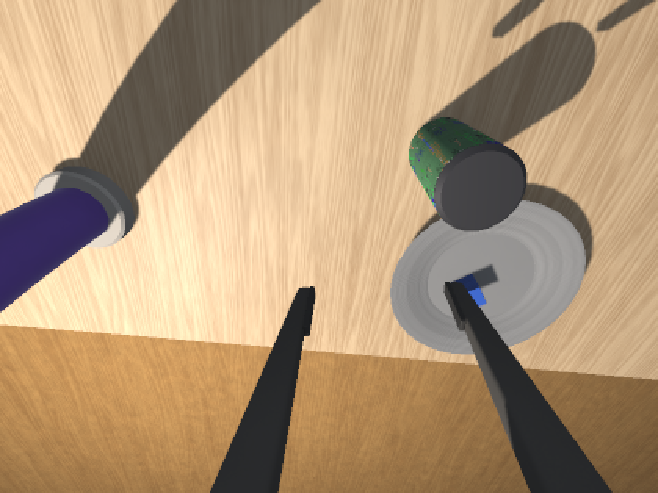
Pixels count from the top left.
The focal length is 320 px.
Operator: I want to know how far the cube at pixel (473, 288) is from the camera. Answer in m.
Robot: ~0.371m
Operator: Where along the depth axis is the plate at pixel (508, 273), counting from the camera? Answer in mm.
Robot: ~390mm
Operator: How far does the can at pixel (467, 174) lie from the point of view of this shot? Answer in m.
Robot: ~0.214m
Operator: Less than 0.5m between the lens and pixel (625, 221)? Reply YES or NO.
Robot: YES
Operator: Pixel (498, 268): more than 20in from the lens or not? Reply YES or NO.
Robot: NO
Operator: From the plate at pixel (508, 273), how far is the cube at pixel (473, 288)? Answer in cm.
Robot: ~5.9cm
